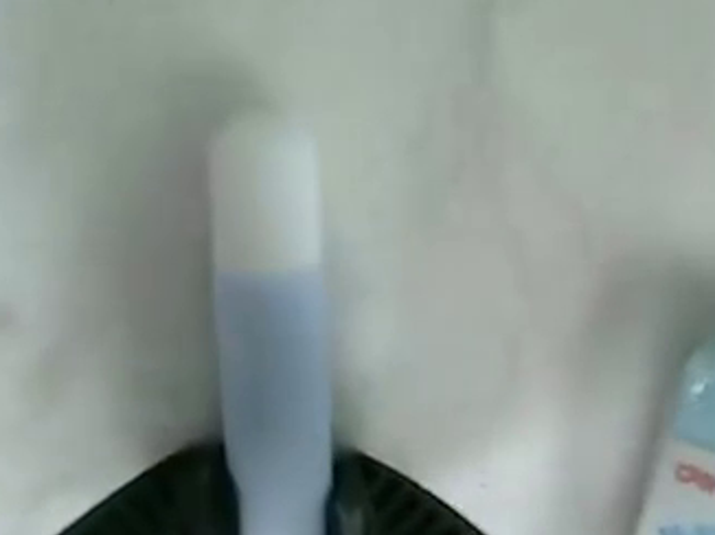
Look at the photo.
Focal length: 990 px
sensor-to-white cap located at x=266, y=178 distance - 12 centimeters
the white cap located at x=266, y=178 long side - 2 centimeters
